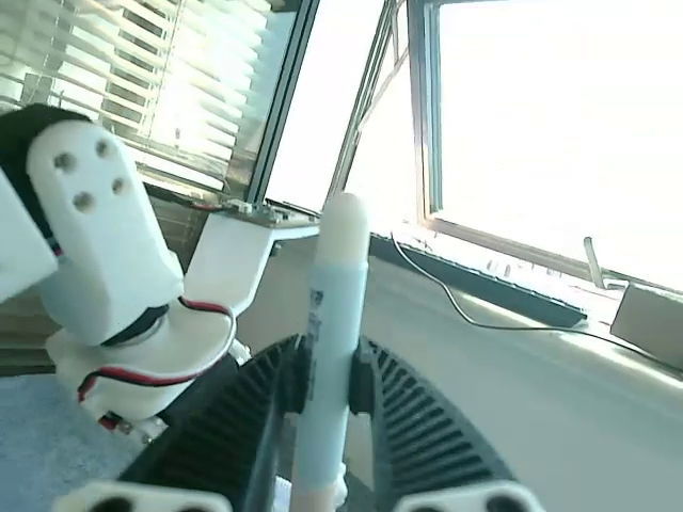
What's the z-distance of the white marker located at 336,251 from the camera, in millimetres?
106 mm.
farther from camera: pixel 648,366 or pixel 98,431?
Pixel 98,431.
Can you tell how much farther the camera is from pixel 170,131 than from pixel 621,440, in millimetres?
243 mm.
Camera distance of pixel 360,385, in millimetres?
115 mm.
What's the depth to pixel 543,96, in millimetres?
776 mm.
